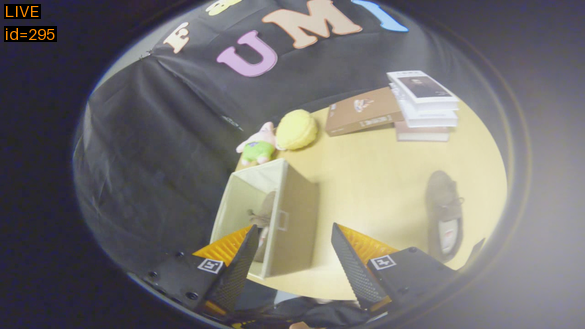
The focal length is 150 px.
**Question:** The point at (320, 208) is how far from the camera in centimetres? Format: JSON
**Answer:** {"result_cm": 37.8}

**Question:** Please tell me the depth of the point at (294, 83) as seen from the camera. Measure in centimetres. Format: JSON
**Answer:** {"result_cm": 69.5}

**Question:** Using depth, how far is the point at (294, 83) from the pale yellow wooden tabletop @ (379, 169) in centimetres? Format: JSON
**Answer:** {"result_cm": 68.4}

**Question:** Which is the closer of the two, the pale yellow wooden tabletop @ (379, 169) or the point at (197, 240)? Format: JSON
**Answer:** {"result": "pale yellow wooden tabletop @ (379, 169)"}

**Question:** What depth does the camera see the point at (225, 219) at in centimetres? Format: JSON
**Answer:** {"result_cm": 31.7}

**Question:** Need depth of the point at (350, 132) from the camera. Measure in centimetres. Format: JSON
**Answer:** {"result_cm": 47.6}

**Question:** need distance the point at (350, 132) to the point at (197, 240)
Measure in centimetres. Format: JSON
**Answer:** {"result_cm": 88.8}

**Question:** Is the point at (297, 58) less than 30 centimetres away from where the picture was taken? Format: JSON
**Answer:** {"result": false}

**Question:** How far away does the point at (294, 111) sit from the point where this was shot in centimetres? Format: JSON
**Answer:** {"result_cm": 55.2}

